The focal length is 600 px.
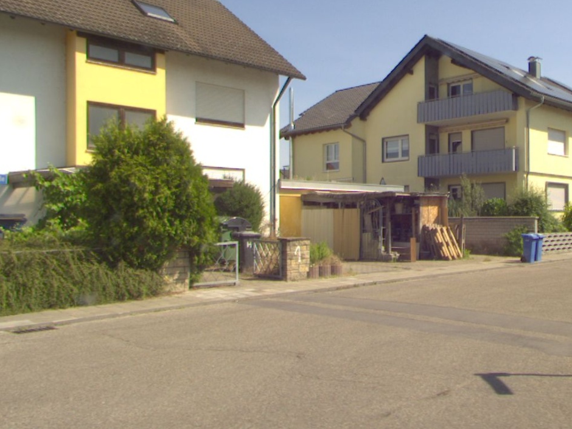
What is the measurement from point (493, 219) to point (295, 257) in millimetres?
12018

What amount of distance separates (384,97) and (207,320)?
87.2 feet

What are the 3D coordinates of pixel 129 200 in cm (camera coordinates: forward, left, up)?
(1194, 287, 25)

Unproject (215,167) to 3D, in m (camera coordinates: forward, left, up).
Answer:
(21.67, 2.38, 1.60)

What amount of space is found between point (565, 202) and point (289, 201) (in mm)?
15391

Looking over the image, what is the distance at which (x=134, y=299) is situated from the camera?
1207cm

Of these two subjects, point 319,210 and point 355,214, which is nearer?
point 355,214

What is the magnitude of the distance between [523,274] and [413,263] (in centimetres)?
474

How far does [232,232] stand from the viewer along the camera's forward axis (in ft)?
57.5

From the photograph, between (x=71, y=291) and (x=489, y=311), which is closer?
(x=489, y=311)

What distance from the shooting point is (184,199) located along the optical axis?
1228cm

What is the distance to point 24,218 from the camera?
17.2 metres

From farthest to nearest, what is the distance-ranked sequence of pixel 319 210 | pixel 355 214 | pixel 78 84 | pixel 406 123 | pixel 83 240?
pixel 406 123 → pixel 319 210 → pixel 355 214 → pixel 78 84 → pixel 83 240

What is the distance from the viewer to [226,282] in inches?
547

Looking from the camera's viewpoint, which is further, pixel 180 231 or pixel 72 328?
pixel 180 231

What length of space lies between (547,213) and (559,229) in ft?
4.63

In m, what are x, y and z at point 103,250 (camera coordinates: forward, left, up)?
(12.33, 3.43, -0.67)

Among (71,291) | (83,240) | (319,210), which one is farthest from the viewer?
(319,210)

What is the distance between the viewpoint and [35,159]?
18169mm

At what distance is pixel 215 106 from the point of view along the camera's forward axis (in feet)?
71.1

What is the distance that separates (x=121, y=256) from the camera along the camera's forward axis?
1224 centimetres

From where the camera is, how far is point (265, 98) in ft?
75.0

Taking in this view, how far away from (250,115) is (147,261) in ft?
36.2
